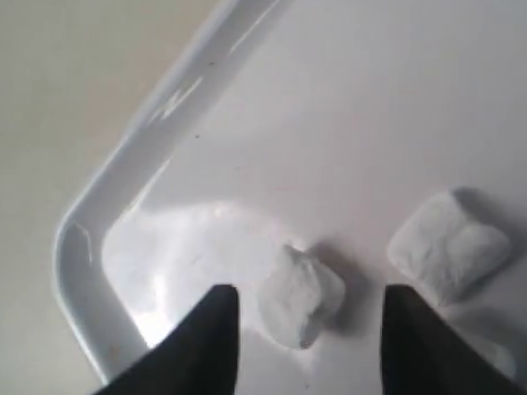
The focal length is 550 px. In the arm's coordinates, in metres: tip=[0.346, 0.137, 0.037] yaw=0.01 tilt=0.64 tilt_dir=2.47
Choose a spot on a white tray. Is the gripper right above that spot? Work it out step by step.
White tray: pixel (372, 72)
Where the gripper would land: (398, 288)
Offset right in the picture ≈ -0.011 m
Offset up in the picture ≈ 0.068 m
Picture right, in the arm's axes = (cos(yaw), sin(yaw)) = (cos(0.01), sin(0.01)) = (1.000, 0.010)
Picture up, in the arm's axes = (-sin(yaw), cos(yaw)) = (-0.010, 1.000)
Move = offset right × picture right + offset up × picture up = -0.011 × (1.000, 0.010) + 0.068 × (-0.010, 1.000) = (-0.012, 0.068) m
Goal = tip + move = (0.346, 0.137) + (-0.012, 0.068) = (0.334, 0.205) m
Length of the move = √((-0.012)² + 0.068²) = 0.069 m
Lined up (within 0.02 m)? 0.069 ≥ 0.02, so no
